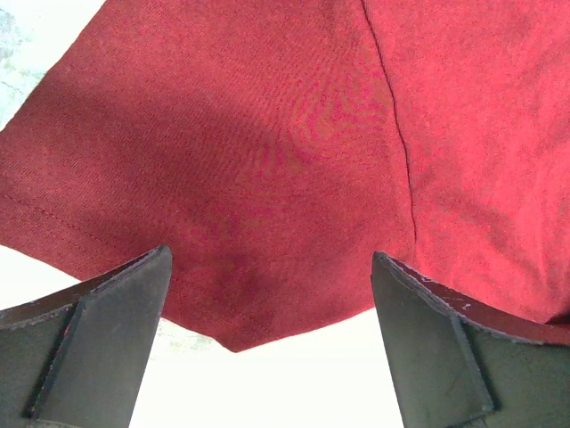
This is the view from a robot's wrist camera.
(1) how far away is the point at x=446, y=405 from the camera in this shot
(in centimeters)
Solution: Roughly 8.0 cm.
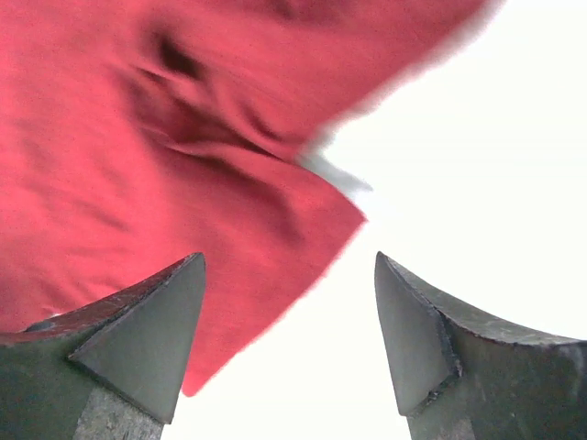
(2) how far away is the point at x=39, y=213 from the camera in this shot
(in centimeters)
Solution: Roughly 28.3 cm.
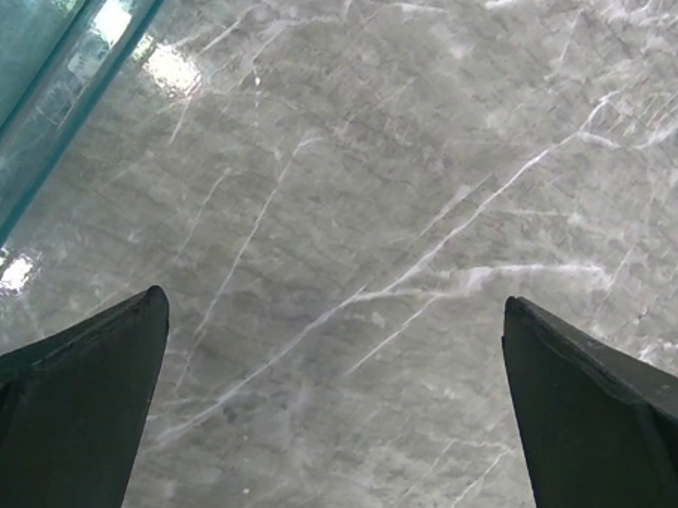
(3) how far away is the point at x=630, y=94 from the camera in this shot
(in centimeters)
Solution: Roughly 30.6 cm.
